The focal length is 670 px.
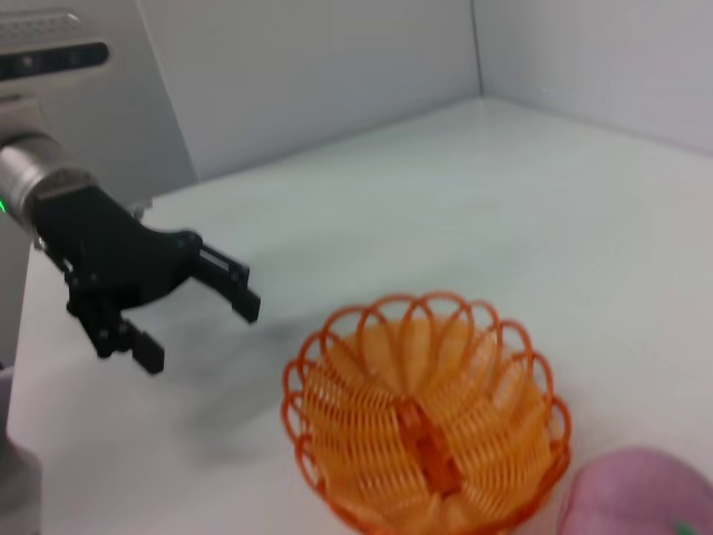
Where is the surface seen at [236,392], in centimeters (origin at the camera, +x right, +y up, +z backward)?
(-7.9, -7.7, -42.3)

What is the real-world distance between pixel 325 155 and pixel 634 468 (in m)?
0.64

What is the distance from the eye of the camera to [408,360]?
38.8 cm

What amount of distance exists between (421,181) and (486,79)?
0.29 m

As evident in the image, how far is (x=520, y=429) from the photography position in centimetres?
31.6

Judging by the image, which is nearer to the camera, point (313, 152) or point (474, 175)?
point (474, 175)

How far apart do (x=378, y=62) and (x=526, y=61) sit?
18.2cm

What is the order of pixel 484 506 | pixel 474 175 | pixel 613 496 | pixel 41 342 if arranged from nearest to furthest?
pixel 613 496 → pixel 484 506 → pixel 41 342 → pixel 474 175

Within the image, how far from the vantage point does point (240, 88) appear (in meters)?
0.81

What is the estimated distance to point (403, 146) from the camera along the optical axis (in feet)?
2.63

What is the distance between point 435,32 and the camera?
0.86 m

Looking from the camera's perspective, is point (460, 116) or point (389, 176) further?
point (460, 116)

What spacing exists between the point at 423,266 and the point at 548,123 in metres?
0.34

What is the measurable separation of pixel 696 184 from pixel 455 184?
0.689ft

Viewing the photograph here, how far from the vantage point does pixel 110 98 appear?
0.88 meters

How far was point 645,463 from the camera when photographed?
0.25 meters

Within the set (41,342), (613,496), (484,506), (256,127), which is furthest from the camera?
(256,127)

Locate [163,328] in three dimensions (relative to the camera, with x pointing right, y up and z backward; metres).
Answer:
(-0.154, -0.045, -0.520)

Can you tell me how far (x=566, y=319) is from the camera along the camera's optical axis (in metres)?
0.42

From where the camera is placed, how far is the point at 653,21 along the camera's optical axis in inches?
23.72

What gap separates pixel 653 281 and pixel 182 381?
12.34 inches

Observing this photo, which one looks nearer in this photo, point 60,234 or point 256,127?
point 60,234

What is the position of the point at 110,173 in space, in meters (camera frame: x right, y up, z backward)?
(-0.343, 0.130, -0.922)
